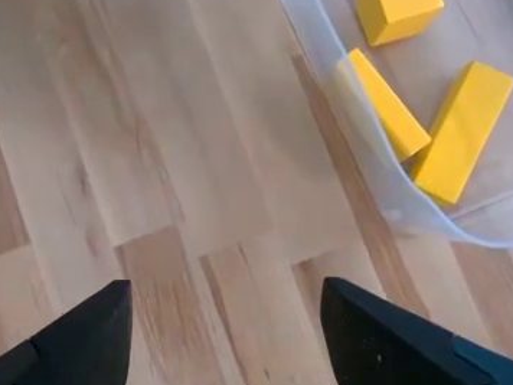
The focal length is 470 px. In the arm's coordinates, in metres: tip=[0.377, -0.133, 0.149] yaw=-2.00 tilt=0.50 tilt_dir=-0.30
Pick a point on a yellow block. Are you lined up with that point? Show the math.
Yellow block: pixel (482, 88)
Going straight down, the gripper lands at: (226, 289)
Gap right in the picture ≈ 0.138 m
Gap up in the picture ≈ 0.106 m
Picture right, in the arm's axes = (cos(yaw), sin(yaw)) = (cos(-2.00), sin(-2.00)) = (-0.416, -0.909)
Picture up, in the arm's axes = (-sin(yaw), cos(yaw)) = (0.909, -0.416)
Move = gap right × picture right + gap up × picture up = 0.138 × (-0.416, -0.909) + 0.106 × (0.909, -0.416) = (0.039, -0.170) m
New position = tip + move = (0.377, -0.133) + (0.039, -0.170) = (0.416, -0.303) m
Length of the move = √(0.039² + (-0.170)²) = 0.174 m
Lined up (within 0.02 m)? 0.174 ≥ 0.02, so no
